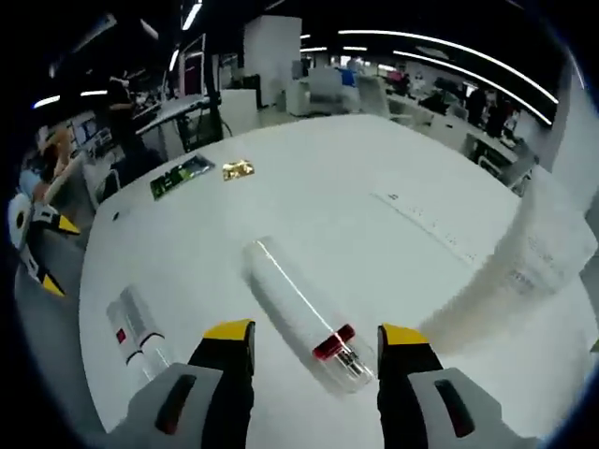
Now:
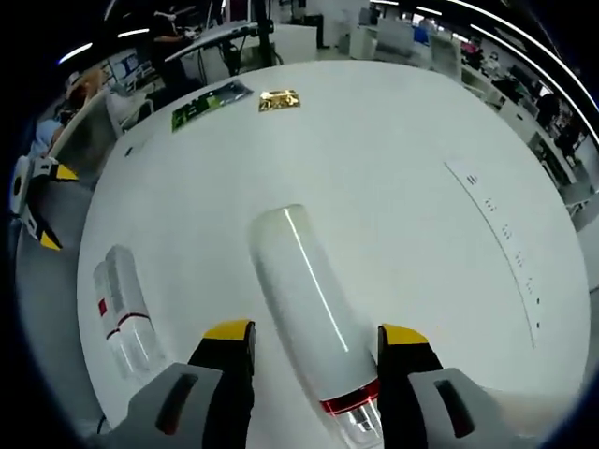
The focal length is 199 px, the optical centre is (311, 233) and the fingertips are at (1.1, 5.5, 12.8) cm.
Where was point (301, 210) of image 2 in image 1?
[272, 240]
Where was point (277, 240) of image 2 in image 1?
[261, 263]
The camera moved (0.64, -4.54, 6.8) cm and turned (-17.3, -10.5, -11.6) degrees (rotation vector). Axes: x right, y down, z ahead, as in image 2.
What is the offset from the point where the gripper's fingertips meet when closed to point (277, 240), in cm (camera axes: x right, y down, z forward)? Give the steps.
Match in image 1: (261, 263)
Lens distortion: small
With the camera's turn undone = (261, 263) rotated by (17.3, 10.5, 11.6) degrees = (299, 196)
Parallax in y = 196 - 240 = -44 px
Pixels from centre = 196 - 233 = -37 px
Depth = (focal length * move down - pixels from centre * move ahead) / parallax = (199 * (-4.54) - (-37) * 6.8) / (-44) = (-903.46 - (-251.6)) / (-44) = -651.86 / (-44) = 14.8 cm
Right of the camera = (x - centre x) * depth / focal length = (277 - 311) * 14.8 / 199 = -2.5 cm
Down from the camera = (y - centre y) * depth / focal length = (240 - 233) * 14.8 / 199 = 0.5 cm
Offset = (right, down, depth) - fingertips = (-2.5, 0.5, 14.8) - (1.1, 5.5, 12.8) = (-3.6, -5.0, 2.0) cm
Between the fingers? no
